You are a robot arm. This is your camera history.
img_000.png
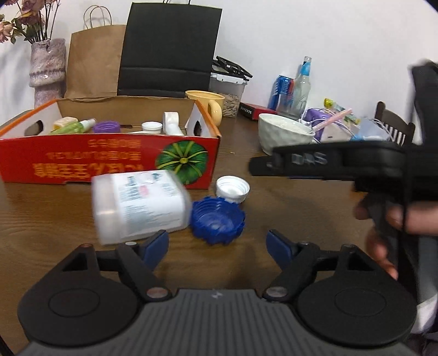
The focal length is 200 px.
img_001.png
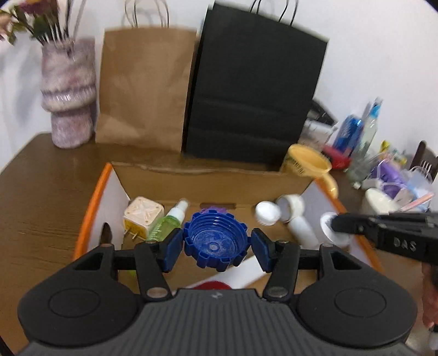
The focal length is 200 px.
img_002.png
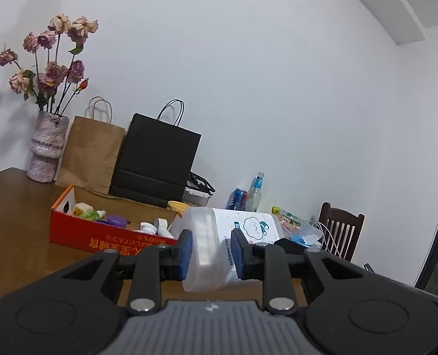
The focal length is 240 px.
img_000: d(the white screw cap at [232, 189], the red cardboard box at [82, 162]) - 7.1 in
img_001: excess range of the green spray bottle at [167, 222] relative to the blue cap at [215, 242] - 3.5 in
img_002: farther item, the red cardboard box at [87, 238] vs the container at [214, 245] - the red cardboard box
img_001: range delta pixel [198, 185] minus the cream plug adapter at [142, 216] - 2.4 in
